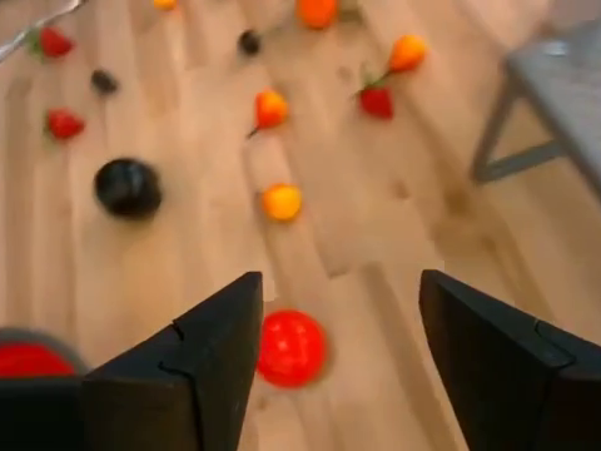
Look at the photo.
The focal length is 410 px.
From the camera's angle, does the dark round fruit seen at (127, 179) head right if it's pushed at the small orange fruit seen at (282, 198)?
yes
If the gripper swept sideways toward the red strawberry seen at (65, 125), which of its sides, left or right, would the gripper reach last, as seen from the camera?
left
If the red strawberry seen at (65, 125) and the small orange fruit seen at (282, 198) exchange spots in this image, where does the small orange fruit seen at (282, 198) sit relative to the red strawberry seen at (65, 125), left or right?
left
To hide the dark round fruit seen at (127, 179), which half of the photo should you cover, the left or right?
left
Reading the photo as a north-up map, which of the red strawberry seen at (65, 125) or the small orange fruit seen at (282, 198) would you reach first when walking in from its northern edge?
the red strawberry
